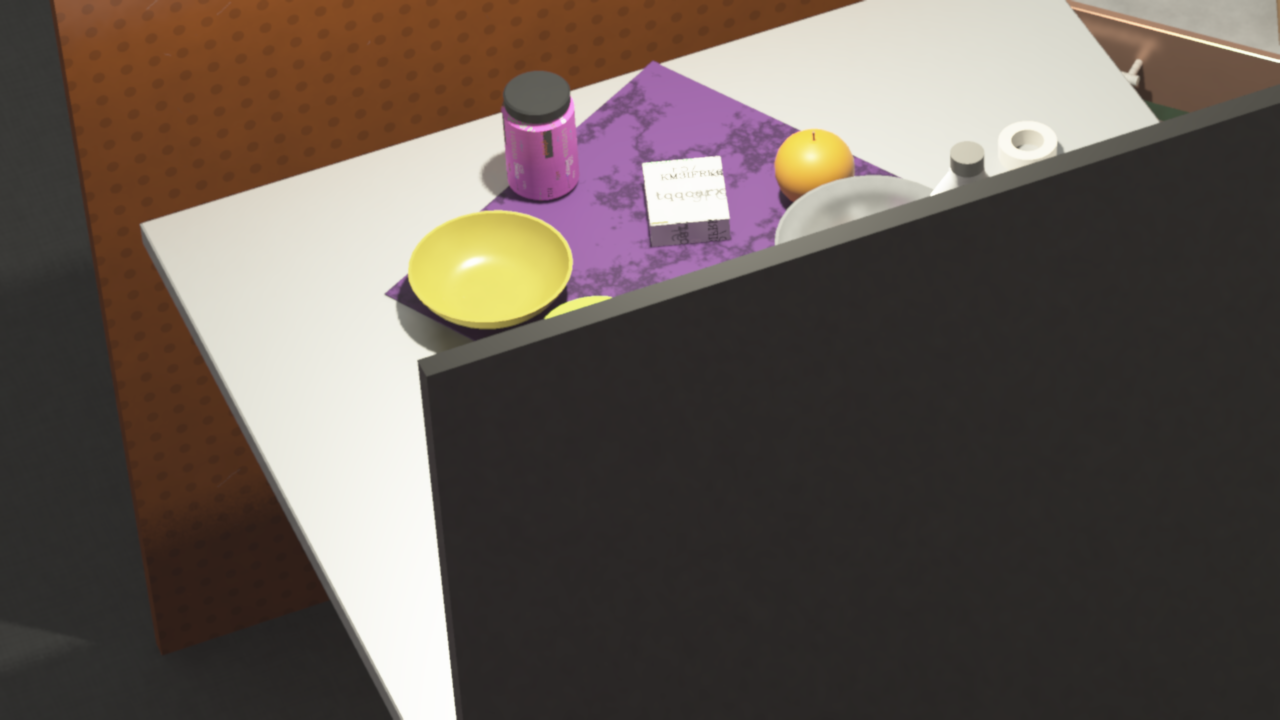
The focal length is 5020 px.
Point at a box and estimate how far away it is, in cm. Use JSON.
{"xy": [686, 201], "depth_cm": 474.7}
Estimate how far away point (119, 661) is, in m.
5.453
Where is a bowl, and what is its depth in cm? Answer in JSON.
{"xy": [490, 268], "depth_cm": 472.8}
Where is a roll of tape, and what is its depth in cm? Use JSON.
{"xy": [1024, 137], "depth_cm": 482.3}
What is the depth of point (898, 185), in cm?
472.0
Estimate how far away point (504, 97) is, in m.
4.742
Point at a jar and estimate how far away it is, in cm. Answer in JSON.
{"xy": [540, 136], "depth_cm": 473.7}
